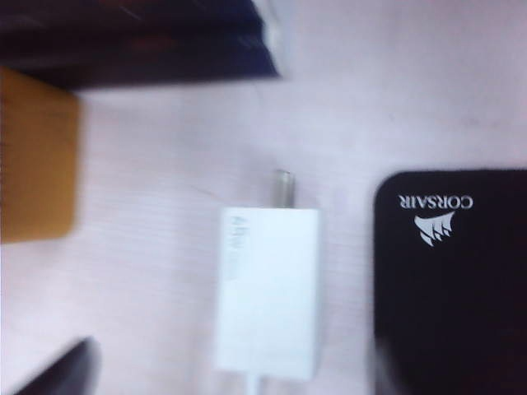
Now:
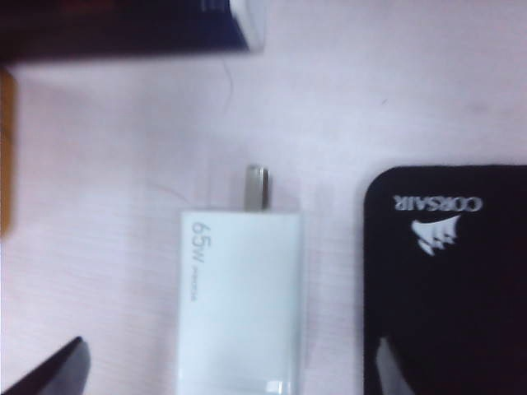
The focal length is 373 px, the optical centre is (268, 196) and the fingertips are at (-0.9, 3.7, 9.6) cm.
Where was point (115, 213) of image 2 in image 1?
[162, 213]
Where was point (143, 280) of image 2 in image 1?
[186, 269]
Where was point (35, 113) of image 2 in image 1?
[95, 130]
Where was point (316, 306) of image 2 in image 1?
[333, 292]
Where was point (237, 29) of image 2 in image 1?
[269, 60]
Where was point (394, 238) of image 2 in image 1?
[399, 232]
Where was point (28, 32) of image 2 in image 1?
[97, 64]
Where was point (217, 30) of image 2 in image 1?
[253, 61]
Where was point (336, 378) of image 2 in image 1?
[349, 354]
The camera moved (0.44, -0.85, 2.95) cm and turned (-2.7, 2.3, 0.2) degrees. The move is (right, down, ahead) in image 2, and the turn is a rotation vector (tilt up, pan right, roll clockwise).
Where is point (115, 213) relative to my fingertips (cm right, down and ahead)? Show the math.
In image 1: (162, 213)
Lens distortion: small
With the camera's turn undone = (162, 213) rotated by (2.7, -2.3, -0.2) degrees = (146, 196)
Parallax in x = 146 − 115 = 31 px
Pixels from centre = 146 − 268 = -122 px
Depth = (focal length × move right − pixels from centre × move ahead) ÷ parallax = (373 × 0.44 − (-122) × 2.95) ÷ 31 = (164.12 − (-359.9)) ÷ 31 = 524.02 ÷ 31 = 16.9 cm
Right of the camera = (x − centre x) × depth ÷ focal length = (115 − 268) × 16.9 ÷ 373 = -6.9 cm
Down from the camera = (y − centre y) × depth ÷ focal length = (213 − 196) × 16.9 ÷ 373 = 0.8 cm
Offset = (right, down, depth) − fingertips = (-6.9, 0.8, 16.9) − (-0.9, 3.7, 9.6) = (-6.0, -2.9, 7.3) cm
Would closing now pinch that exact spot? no
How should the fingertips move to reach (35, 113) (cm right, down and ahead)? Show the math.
In image 1: (95, 130)
Lens distortion: small
With the camera's turn undone = (95, 130) rotated by (2.7, -2.3, -0.2) degrees = (74, 111)
Parallax in x = 74 − 35 = 39 px
Pixels from centre = 74 − 268 = -194 px
Depth = (focal length × move right − pixels from centre × move ahead) ÷ parallax = (373 × 0.44 − (-194) × 2.95) ÷ 39 = (164.12 − (-572.3)) ÷ 39 = 736.42 ÷ 39 = 18.9 cm
Right of the camera = (x − centre x) × depth ÷ focal length = (35 − 268) × 18.9 ÷ 373 = -11.8 cm
Down from the camera = (y − centre y) × depth ÷ focal length = (113 − 196) × 18.9 ÷ 373 = -4.2 cm
Offset = (right, down, depth) − fingertips = (-11.8, -4.2, 18.9) − (-0.9, 3.7, 9.6) = (-10.9, -7.9, 9.3) cm
Would closing now pinch that exact spot? no
